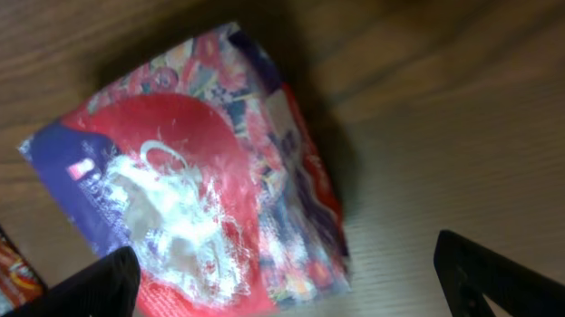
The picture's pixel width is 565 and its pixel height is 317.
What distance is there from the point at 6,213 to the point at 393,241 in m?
0.28

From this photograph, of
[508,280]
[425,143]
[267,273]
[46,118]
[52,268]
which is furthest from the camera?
[52,268]

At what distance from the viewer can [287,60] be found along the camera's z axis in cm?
15.2

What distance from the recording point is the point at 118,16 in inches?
6.05

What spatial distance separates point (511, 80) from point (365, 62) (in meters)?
0.07

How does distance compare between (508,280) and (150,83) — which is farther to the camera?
(150,83)

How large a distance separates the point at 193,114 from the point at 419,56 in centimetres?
11.1

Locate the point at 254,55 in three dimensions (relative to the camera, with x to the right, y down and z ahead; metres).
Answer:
(-0.011, -0.042, 0.118)

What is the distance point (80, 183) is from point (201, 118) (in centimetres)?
6.5

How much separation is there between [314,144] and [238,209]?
6.4cm

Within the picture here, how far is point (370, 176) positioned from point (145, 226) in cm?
12.0

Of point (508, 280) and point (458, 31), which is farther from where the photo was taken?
point (458, 31)

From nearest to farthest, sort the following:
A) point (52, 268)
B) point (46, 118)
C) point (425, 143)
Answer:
point (425, 143) < point (46, 118) < point (52, 268)

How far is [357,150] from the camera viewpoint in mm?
165

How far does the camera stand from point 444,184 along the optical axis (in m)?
0.17

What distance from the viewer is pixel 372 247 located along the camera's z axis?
0.19 m

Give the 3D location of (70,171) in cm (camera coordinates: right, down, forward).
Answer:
(-9.2, 0.6, 12.5)

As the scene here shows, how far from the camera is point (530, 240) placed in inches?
6.74

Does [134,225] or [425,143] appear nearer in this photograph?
[134,225]

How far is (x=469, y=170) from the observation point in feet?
0.53

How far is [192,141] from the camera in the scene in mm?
111

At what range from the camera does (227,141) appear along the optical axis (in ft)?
0.36

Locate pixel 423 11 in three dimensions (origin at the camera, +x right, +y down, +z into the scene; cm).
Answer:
(6.5, -6.9, 13.7)
